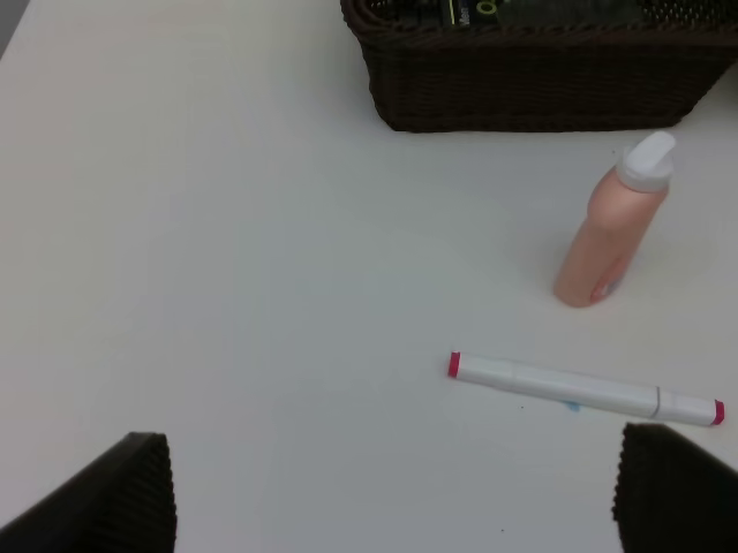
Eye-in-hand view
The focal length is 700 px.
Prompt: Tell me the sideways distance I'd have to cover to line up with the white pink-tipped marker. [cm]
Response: For the white pink-tipped marker: 11.9 centimeters to the right.

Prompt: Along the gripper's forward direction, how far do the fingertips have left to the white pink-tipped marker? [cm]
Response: Looks like 24.8 centimeters.

